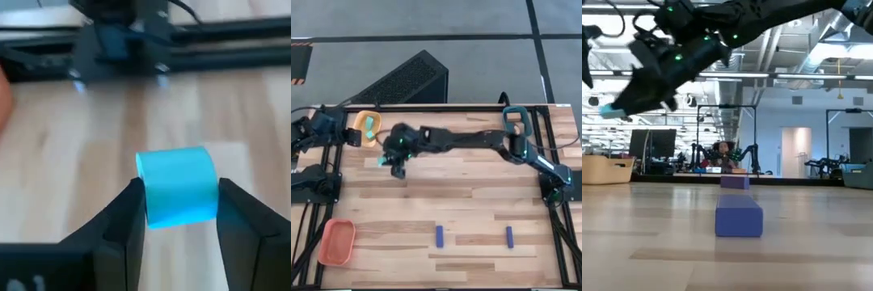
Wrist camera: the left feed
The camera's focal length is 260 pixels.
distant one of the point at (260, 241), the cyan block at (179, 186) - the cyan block at (179, 186)
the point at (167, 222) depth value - 10.4 centimetres
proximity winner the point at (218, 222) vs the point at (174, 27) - the point at (218, 222)
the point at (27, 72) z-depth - 34.3 centimetres
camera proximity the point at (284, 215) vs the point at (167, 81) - the point at (284, 215)
